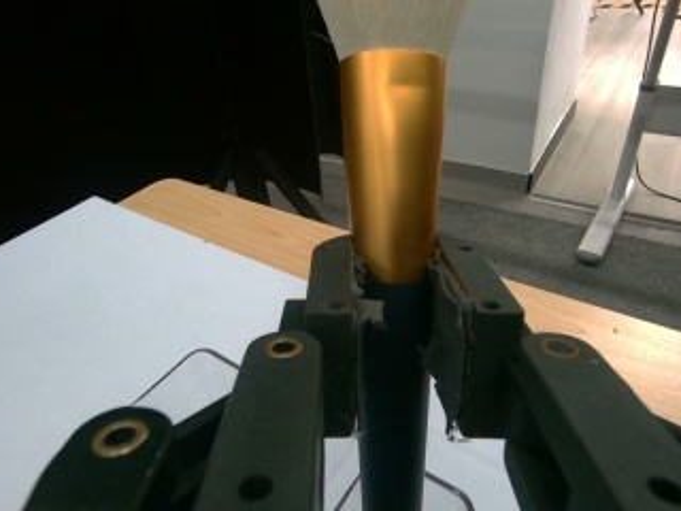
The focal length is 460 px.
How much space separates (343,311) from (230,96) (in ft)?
4.760

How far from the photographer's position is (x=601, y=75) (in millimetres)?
2498

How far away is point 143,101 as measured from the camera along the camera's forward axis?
3.827 ft

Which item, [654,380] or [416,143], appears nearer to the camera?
[416,143]

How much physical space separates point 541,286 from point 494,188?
532 mm

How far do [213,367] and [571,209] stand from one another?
1524 mm

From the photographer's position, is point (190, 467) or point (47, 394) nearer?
point (190, 467)

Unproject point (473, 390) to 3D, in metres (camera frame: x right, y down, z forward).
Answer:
(0.021, 0.022, 0.073)

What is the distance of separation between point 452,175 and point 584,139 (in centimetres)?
64.6

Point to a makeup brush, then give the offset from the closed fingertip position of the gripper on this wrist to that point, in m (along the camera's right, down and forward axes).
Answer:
(392, 158), offset (-0.002, -0.024, -0.030)

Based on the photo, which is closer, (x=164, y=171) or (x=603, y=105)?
(x=164, y=171)

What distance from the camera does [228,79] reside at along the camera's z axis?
1368mm

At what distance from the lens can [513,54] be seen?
4.714 feet

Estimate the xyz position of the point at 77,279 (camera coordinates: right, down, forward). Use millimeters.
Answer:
(-237, 22, 421)

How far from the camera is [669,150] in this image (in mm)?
1787

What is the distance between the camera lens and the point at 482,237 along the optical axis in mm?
1489

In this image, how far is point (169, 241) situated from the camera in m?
0.456

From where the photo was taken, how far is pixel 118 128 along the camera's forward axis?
112.4 cm
